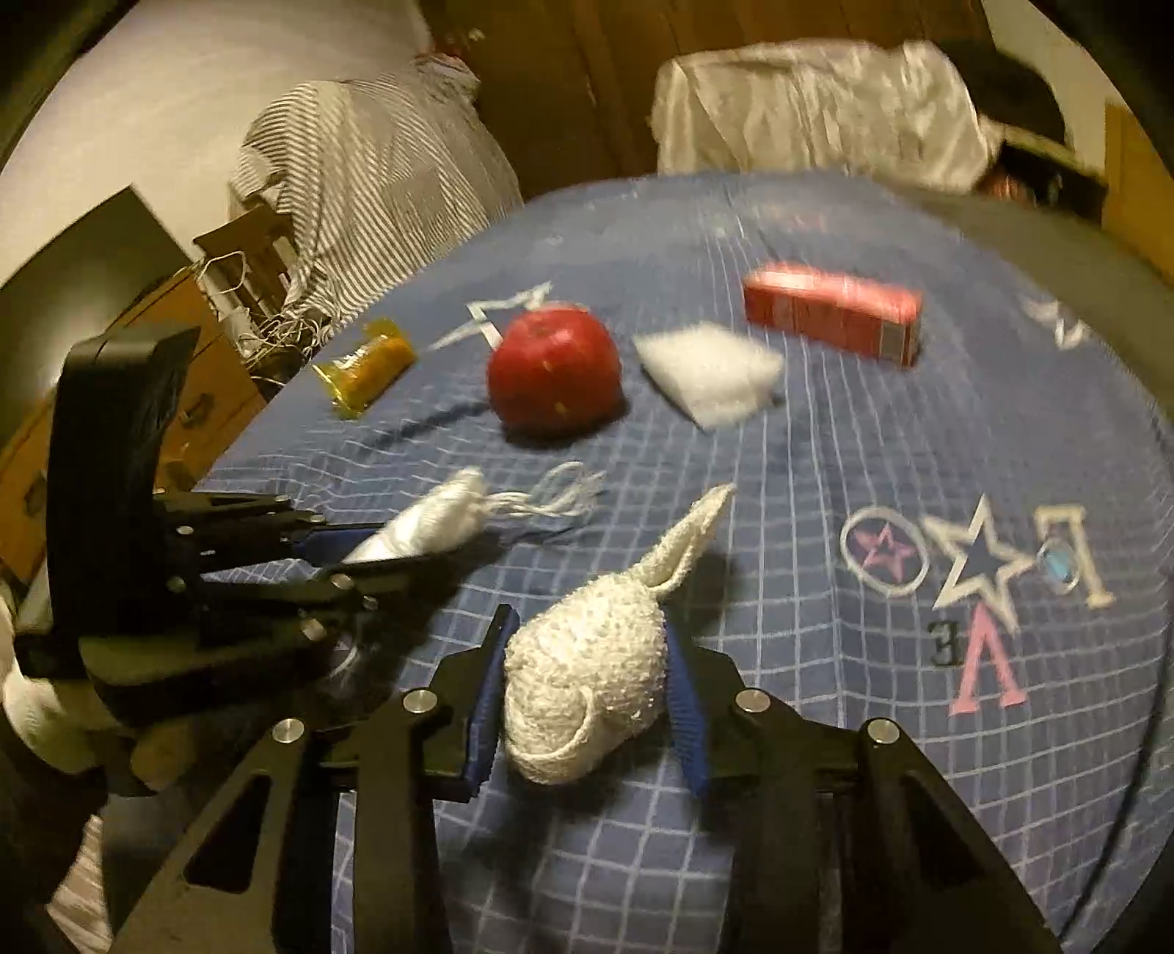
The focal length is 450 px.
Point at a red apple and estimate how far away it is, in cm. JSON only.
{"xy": [555, 375], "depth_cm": 21.3}
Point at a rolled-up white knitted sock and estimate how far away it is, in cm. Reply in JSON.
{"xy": [588, 676], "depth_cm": 9.2}
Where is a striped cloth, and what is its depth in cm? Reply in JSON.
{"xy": [367, 169], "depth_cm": 100.7}
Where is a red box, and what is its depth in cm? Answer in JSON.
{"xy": [833, 309], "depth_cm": 24.5}
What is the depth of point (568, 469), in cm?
21.9
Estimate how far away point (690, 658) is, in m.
0.092
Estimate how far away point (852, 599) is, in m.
0.137
